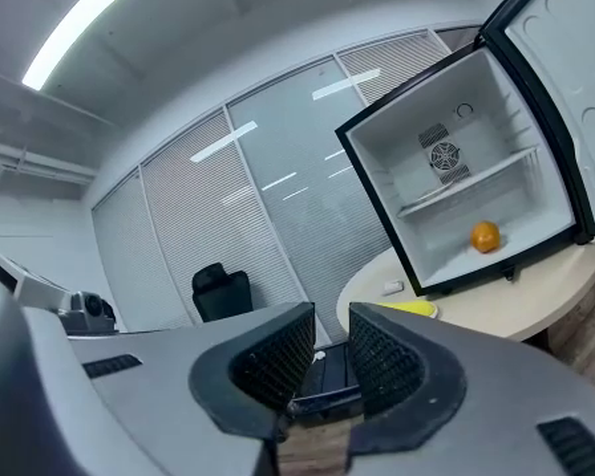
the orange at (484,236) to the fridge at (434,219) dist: 0.21 meters.
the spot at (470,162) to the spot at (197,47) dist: 2.86 meters.
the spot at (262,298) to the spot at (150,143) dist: 1.96 meters.
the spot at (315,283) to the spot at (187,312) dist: 1.26 meters.
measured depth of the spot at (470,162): 0.41 meters.
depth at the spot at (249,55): 1.50 meters.
